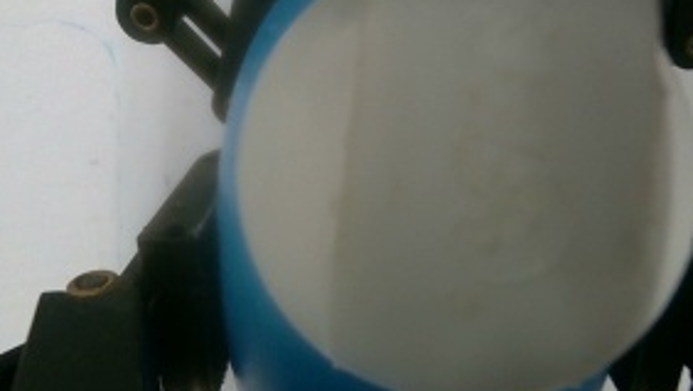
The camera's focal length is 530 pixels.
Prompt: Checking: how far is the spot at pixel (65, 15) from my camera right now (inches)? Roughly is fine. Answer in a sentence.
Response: The z-distance from the camera to the spot at pixel (65, 15) is 11 in.

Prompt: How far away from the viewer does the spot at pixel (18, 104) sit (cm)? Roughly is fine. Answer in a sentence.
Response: Along the camera's viewing axis, the spot at pixel (18, 104) is 27 cm out.

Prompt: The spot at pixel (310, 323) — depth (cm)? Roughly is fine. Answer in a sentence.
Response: Along the camera's viewing axis, the spot at pixel (310, 323) is 7 cm out.

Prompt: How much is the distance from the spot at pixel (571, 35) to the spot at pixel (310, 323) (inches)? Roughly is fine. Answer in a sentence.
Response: Measured point to point, the spot at pixel (571, 35) and the spot at pixel (310, 323) are 2 in apart.

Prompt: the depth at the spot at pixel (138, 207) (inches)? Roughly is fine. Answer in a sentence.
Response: The z-distance from the camera to the spot at pixel (138, 207) is 11 in.

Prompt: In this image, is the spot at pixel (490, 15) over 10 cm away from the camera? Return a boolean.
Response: false

